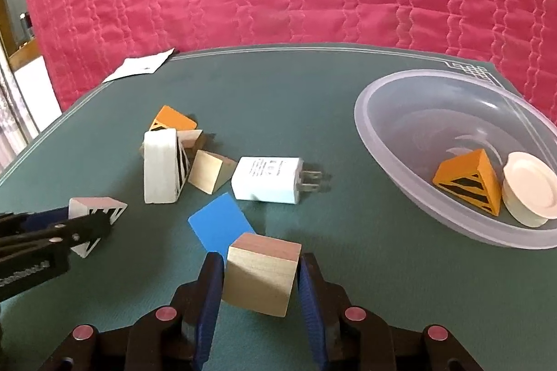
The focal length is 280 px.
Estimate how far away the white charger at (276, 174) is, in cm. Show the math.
Physical size ≈ 3.0 cm
Opposite edges: (274, 202), (278, 157)
Apparent size = √((278 − 274)² + (202 − 157)²) = 45 px
Distance = focal length × physical size ÷ apparent size = 280 × 3.0 ÷ 45 = 18.7 cm
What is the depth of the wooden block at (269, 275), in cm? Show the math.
Physical size ≈ 2.8 cm
Opposite edges: (226, 266), (293, 281)
Apparent size = √((293 − 226)² + (281 − 266)²) = 69 px
Distance = focal length × physical size ÷ apparent size = 280 × 2.8 ÷ 69 = 11.4 cm
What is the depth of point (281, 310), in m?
0.11
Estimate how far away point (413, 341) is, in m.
0.06
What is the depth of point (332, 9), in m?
0.41
